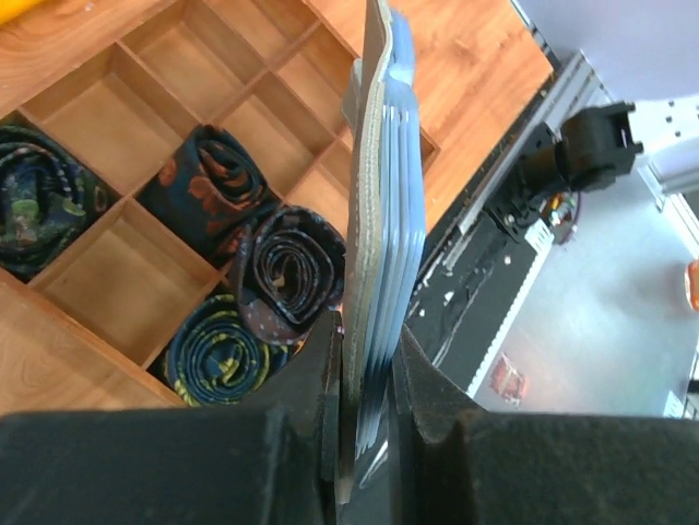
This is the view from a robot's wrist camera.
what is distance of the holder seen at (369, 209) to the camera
98 millimetres

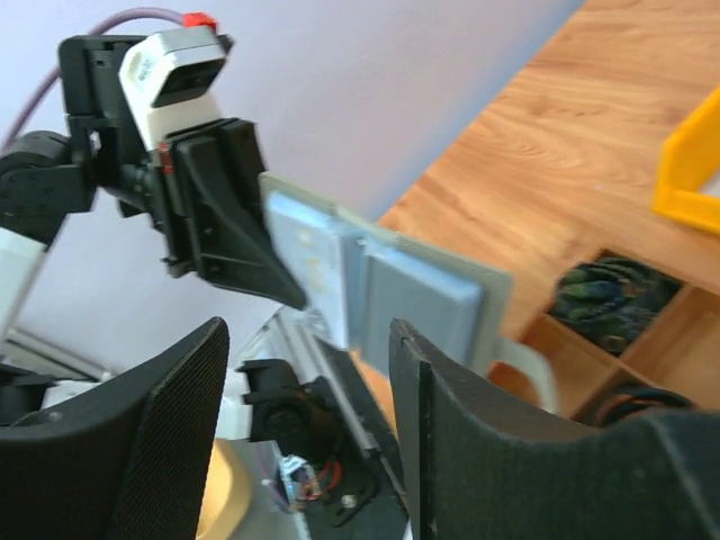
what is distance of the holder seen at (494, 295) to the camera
220 millimetres

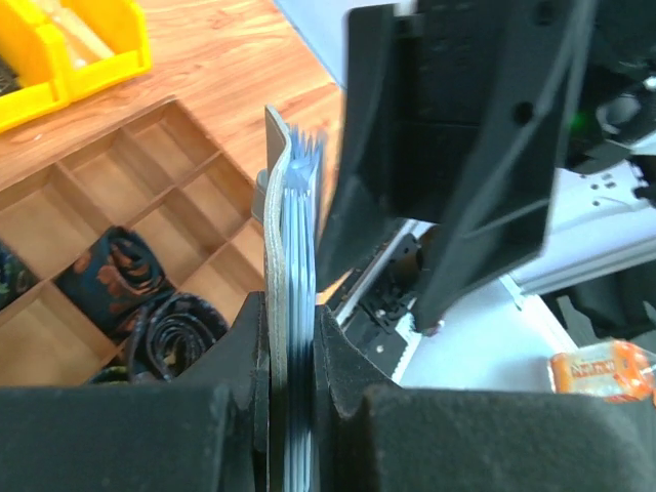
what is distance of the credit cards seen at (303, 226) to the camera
120 millimetres

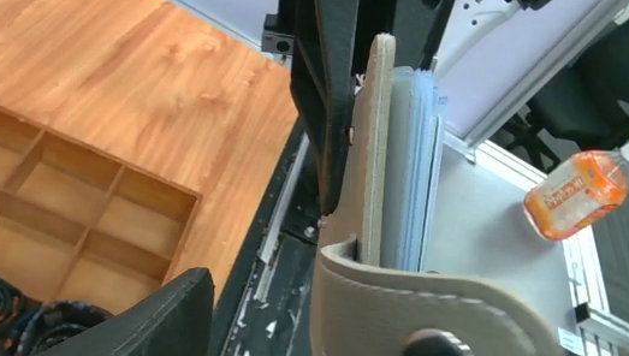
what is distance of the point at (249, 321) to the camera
546 millimetres

